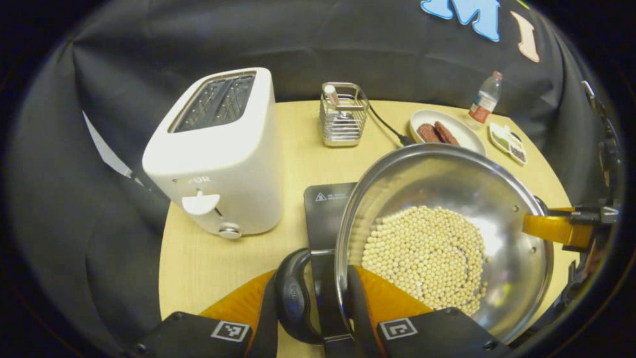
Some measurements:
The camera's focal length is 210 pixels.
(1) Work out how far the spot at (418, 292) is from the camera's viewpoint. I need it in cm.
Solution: approx. 16.3 cm
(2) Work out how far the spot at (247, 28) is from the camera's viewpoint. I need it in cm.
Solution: approx. 29.9 cm
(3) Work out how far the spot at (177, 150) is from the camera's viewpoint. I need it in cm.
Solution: approx. 14.2 cm
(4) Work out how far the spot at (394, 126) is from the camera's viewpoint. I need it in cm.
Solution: approx. 46.1 cm
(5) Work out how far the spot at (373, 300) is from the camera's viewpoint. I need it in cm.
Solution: approx. 9.3 cm
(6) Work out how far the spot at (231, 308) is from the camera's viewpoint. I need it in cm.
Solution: approx. 8.3 cm
